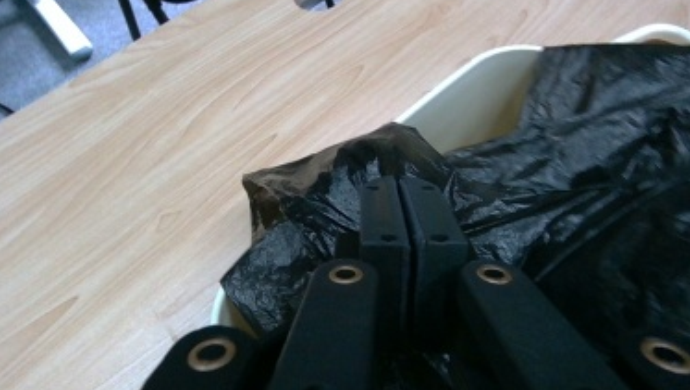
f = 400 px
Q1. What's the depth to pixel (167, 178)? Use a full sentence.
A1. The depth of pixel (167, 178) is 30.9 centimeters.

Q2. Q: distance between pixel (189, 304) and pixel (100, 154)? Use a full sentence.
A2. The 3D distance between pixel (189, 304) and pixel (100, 154) comes to 15.6 centimeters.

Q3. Along the viewing direction, how far away is pixel (572, 207)? Use a full sentence.
A3. Pixel (572, 207) is at a depth of 9.6 centimeters.

